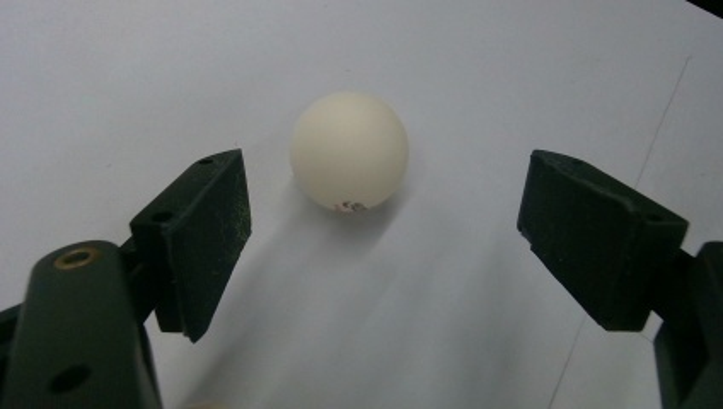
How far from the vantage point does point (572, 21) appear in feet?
0.728

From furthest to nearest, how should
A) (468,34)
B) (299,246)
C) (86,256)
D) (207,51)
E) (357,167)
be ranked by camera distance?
(468,34), (207,51), (299,246), (357,167), (86,256)

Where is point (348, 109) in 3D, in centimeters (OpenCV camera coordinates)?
(-0.4, -2.8, 11.0)

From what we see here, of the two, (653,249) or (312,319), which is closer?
(653,249)

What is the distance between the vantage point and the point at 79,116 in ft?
0.453

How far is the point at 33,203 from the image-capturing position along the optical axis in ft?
0.395

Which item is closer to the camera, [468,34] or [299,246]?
[299,246]

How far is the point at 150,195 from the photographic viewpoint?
12.8 cm

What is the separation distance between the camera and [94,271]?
6.4 cm

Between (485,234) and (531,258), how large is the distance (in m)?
0.020

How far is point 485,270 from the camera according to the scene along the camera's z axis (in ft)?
0.447

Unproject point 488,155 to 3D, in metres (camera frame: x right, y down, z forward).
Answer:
(0.056, -0.021, 0.162)

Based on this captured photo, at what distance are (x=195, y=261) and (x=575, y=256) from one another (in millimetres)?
86

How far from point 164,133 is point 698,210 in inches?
9.15

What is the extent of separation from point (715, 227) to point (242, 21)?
236 millimetres

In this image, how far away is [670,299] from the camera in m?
0.071

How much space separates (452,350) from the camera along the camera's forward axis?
4.76 inches

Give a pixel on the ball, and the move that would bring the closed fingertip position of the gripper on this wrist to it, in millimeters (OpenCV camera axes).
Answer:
[350,150], offset (-8, -11, 0)
